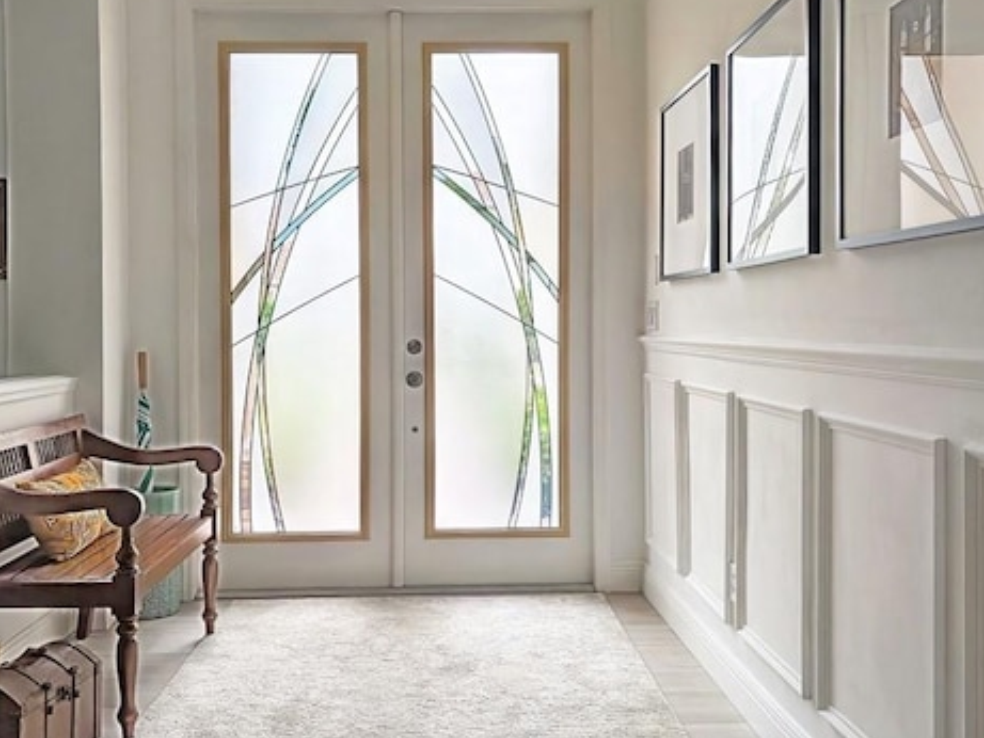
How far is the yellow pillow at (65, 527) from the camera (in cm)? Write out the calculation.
Edge pixels: (41, 477), (71, 559)
True span ≈ 25.5 cm
Span in pixels = √((71 - 41)² + (559 - 477)²) = 87 px
Focal length ≈ 1200 px
Distance = focal length × true span / span in pixels = 1200 × 25.5 / 87 = 351.7 cm
